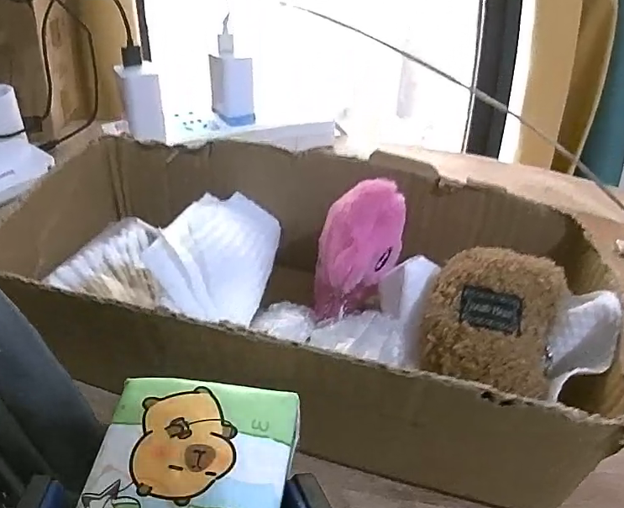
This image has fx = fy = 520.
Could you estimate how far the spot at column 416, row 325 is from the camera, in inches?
roughly 7.8 in
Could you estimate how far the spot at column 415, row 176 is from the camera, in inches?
roughly 9.8 in
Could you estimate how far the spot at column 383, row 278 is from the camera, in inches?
roughly 8.4 in
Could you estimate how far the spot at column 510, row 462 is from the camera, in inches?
roughly 6.1 in
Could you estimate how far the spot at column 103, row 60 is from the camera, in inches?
roughly 20.7 in
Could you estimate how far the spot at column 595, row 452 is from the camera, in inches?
roughly 5.6 in
